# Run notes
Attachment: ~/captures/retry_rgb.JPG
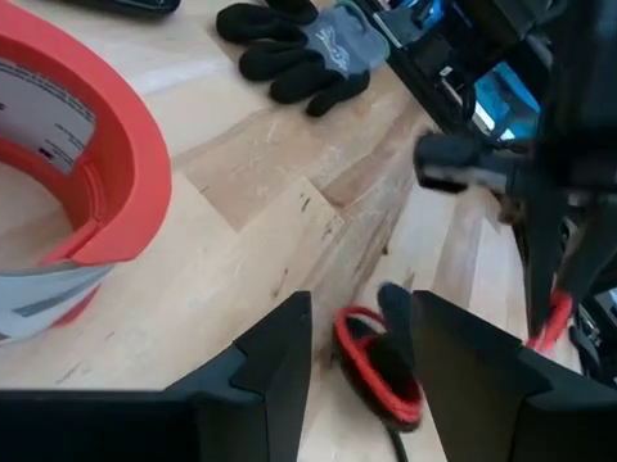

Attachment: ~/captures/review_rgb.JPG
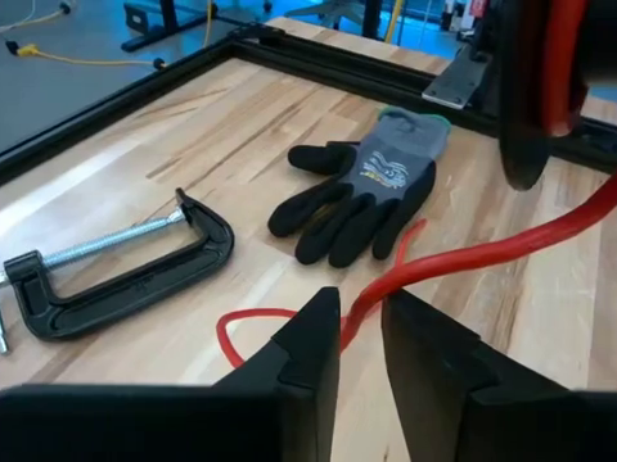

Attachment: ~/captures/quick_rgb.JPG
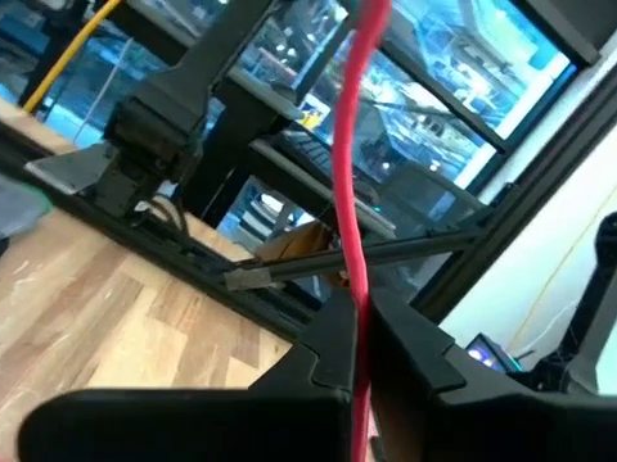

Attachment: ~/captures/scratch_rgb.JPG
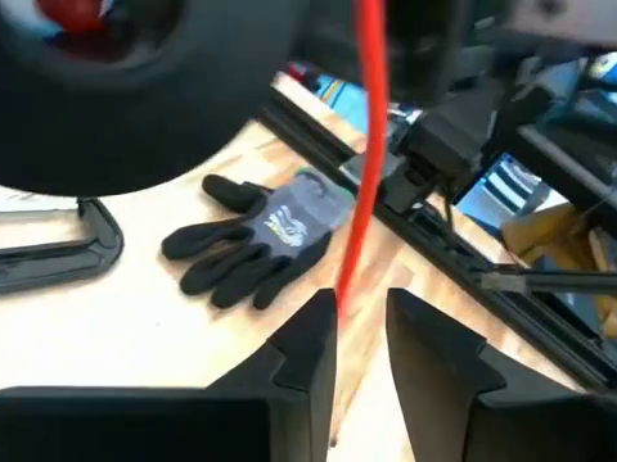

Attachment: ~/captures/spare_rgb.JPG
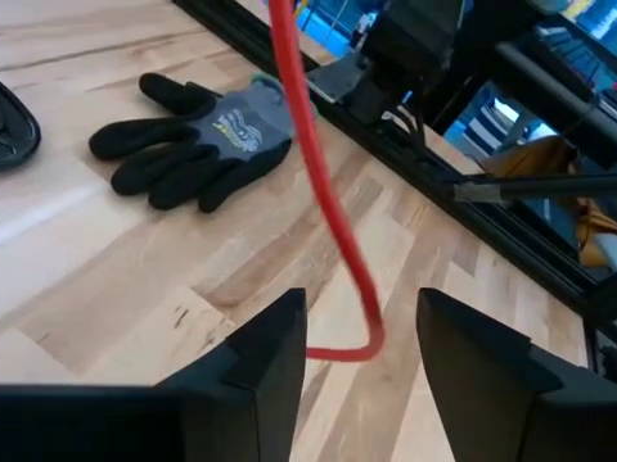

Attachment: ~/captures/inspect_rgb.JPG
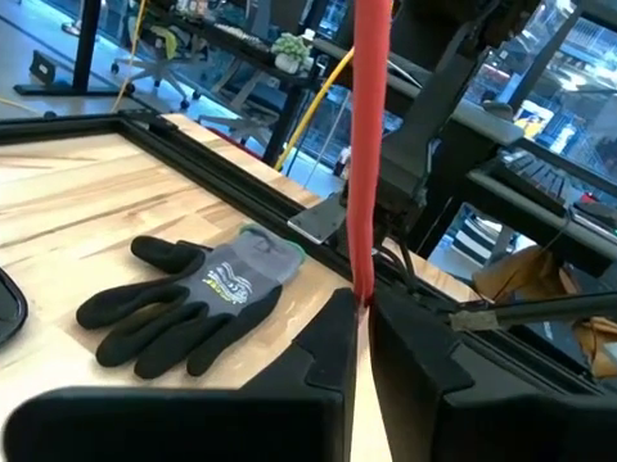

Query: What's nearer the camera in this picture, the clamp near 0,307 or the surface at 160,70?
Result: Should be the clamp near 0,307.
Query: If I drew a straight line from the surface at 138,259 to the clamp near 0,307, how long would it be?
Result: About 4.8 inches.
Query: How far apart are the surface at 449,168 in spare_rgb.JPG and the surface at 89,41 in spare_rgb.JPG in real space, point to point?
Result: 16.5 inches or so.
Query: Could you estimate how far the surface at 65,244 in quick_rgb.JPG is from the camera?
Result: I'd estimate 14.9 inches.
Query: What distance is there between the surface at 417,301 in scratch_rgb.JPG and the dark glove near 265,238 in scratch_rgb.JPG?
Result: I'd say 11.9 inches.
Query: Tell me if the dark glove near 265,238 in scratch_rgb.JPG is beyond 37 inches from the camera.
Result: No
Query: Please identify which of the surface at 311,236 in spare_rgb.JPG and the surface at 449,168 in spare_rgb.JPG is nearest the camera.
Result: The nearer one is the surface at 311,236 in spare_rgb.JPG.
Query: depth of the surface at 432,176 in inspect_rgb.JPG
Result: The surface at 432,176 in inspect_rgb.JPG sits about 32.5 inches away.
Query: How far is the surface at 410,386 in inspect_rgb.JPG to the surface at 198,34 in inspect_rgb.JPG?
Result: My estimate is 79.9 inches.
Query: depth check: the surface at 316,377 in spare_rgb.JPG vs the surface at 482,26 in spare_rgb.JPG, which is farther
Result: The surface at 482,26 in spare_rgb.JPG.
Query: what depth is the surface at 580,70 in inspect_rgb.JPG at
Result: 108.0 inches.
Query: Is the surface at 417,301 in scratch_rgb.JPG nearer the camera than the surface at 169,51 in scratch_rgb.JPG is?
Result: No
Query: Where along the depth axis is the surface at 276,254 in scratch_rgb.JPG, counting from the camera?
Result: Estimated at 15.1 inches.
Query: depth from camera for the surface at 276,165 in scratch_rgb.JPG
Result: The depth is 20.3 inches.
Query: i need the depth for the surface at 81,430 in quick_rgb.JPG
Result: Estimated at 1.4 inches.
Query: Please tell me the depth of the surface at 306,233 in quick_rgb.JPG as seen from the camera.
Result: About 52.5 inches.
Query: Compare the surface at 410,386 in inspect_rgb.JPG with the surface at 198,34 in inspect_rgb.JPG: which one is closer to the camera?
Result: The surface at 410,386 in inspect_rgb.JPG is closer.
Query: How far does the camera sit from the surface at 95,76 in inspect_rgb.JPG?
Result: It's about 117.7 inches away.
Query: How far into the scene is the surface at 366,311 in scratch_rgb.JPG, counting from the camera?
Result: I'd estimate 16.3 inches.
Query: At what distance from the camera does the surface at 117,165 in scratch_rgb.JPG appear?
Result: Approximately 2.7 inches.
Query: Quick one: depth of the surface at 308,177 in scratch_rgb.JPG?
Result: Looks like 19.2 inches.
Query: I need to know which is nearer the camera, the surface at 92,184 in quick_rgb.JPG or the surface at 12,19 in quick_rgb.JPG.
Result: Going with the surface at 92,184 in quick_rgb.JPG.
